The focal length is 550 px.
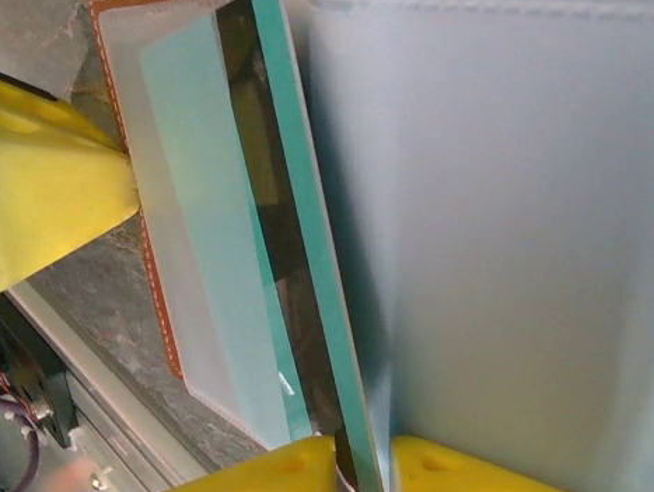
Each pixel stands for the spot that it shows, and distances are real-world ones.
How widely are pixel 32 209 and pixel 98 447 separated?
22.1cm

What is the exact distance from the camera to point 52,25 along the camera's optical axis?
14.9 cm

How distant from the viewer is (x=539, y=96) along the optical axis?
60 millimetres

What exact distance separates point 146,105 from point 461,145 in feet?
0.24

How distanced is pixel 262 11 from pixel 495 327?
0.172 feet

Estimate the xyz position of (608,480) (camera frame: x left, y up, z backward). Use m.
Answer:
(-0.039, -0.032, -0.072)

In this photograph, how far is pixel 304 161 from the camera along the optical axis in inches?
3.02

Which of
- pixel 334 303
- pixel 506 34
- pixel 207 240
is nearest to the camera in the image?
pixel 506 34

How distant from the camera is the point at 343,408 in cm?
8.8

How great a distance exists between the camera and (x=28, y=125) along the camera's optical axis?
12.7 centimetres

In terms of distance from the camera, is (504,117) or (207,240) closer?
(504,117)

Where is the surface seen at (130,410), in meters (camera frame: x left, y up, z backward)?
(0.082, -0.069, -0.233)

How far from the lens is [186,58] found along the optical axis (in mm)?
93

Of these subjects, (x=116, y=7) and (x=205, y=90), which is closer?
(x=205, y=90)

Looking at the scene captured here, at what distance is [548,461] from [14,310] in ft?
1.01

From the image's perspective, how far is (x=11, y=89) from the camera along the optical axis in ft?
0.48

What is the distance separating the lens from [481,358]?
76mm

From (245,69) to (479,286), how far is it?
4.5cm

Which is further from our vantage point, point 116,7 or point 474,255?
point 116,7

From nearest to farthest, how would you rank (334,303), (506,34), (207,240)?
(506,34) < (334,303) < (207,240)

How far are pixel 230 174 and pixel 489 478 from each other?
0.203 feet

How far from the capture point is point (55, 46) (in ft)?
0.50

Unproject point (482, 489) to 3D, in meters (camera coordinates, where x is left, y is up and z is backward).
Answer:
(-0.020, -0.032, -0.069)
